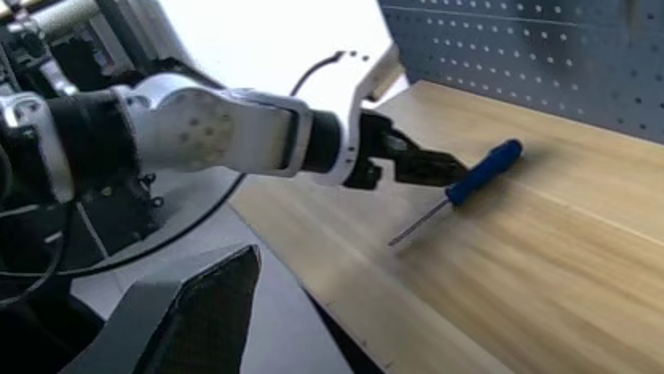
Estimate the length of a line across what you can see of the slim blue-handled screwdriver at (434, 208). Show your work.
True size: about 15.2 cm
Opposite edges: (388, 245), (520, 143)
Apparent size = sqrt((520 - 388)^2 + (245 - 143)^2) = 167 px
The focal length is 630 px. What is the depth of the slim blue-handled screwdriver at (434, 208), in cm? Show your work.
Depth = focal length * true size / apparent size = 630 * 15.2 / 167 = 57.3 cm
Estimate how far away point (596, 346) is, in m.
0.369
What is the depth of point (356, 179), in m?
0.516
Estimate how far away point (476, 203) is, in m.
0.538
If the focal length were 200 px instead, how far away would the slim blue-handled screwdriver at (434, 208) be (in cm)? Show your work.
Depth = focal length * true size / apparent size = 200 * 15.2 / 167 = 18.2 cm
